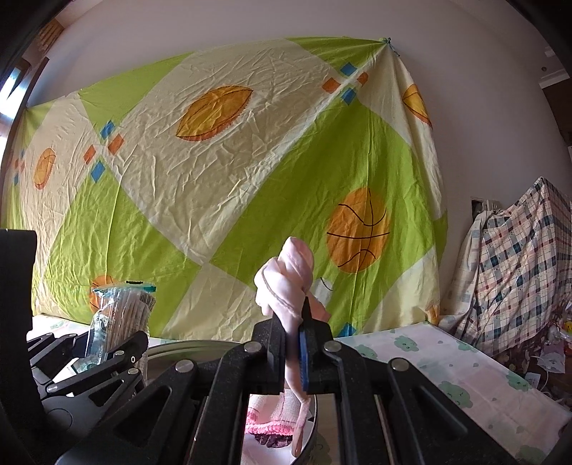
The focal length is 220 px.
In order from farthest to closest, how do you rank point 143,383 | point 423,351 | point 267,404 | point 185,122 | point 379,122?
1. point 379,122
2. point 185,122
3. point 423,351
4. point 267,404
5. point 143,383

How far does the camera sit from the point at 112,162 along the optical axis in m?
0.33

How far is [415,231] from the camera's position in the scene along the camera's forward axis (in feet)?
1.28

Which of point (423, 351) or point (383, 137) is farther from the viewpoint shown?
point (383, 137)

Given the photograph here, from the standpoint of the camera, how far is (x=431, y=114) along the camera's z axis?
40.7 cm

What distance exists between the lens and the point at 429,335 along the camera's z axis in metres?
0.36

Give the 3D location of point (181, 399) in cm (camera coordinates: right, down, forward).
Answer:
(-3.2, 4.6, 4.8)

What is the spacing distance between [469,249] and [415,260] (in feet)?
0.62

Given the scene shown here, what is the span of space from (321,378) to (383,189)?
0.41 meters

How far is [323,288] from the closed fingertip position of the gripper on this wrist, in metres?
0.30

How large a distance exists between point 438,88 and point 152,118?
0.75 m

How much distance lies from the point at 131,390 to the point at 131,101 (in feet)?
1.78

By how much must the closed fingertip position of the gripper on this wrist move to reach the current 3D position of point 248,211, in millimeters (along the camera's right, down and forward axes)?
(-70, -96, 246)

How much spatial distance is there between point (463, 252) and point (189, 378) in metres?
0.60

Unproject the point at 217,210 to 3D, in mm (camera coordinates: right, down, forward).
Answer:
(-124, -63, 368)

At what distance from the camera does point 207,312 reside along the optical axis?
407 millimetres

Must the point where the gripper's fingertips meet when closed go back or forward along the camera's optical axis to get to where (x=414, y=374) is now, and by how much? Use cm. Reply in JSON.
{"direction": "back", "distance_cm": 7.2}

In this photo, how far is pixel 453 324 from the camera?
39.6 centimetres

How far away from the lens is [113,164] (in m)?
0.33

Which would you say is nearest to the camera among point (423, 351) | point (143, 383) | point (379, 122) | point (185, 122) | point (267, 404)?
point (143, 383)

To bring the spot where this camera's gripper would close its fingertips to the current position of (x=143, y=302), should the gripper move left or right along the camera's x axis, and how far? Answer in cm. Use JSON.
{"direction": "left", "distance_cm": 13.3}

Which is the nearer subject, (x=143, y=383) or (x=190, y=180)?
(x=143, y=383)

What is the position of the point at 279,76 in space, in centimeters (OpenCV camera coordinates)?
(-1.9, -35.1, 35.6)

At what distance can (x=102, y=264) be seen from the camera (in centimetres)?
34.1

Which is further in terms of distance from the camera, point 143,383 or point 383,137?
point 383,137

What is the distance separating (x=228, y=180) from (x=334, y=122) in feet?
0.77

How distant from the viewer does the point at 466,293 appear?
1.315 ft
